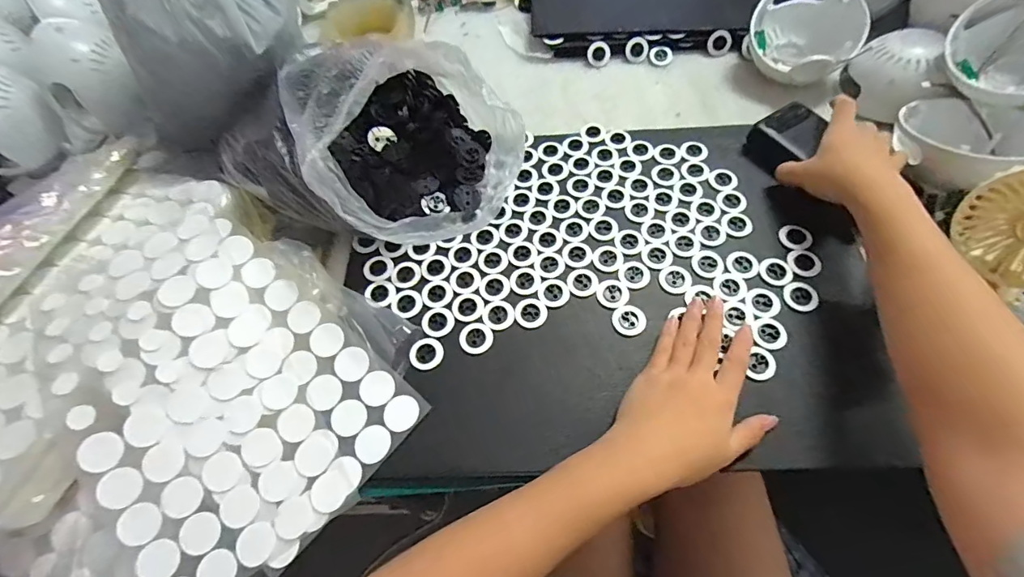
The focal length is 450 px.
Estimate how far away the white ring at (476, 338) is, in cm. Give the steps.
Endpoints: (458, 338), (494, 338)
Real span ≈ 3.1 cm
Span in the image = 494 - 458 = 36 px
Distance from the camera = focal length * real span / span in the image = 450 * 3.1 / 36 = 38.8 cm
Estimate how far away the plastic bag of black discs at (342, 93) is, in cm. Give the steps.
Endpoints: (288, 129), (525, 131)
Real span ≈ 22.0 cm
Span in the image = sqrt((525 - 288)^2 + (131 - 129)^2) = 237 px
Distance from the camera = focal length * real span / span in the image = 450 * 22.0 / 237 = 41.8 cm
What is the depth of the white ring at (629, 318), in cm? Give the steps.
Endpoints: (611, 320), (646, 320)
Real span ≈ 3.1 cm
Span in the image = 646 - 611 = 35 px
Distance from the camera = focal length * real span / span in the image = 450 * 3.1 / 35 = 39.9 cm
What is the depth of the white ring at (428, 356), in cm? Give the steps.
Endpoints: (408, 354), (444, 354)
Real span ≈ 3.1 cm
Span in the image = 444 - 408 = 36 px
Distance from the camera = focal length * real span / span in the image = 450 * 3.1 / 36 = 38.8 cm
